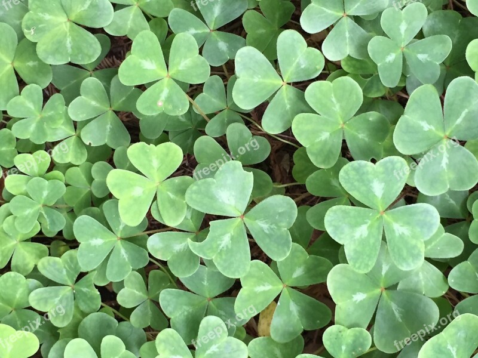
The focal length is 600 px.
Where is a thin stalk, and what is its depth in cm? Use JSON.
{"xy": [269, 133], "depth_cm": 32.6}
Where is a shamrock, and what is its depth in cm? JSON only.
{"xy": [379, 217], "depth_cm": 27.9}
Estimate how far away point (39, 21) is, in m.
0.32
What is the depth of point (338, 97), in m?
0.29
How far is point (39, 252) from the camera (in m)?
0.33
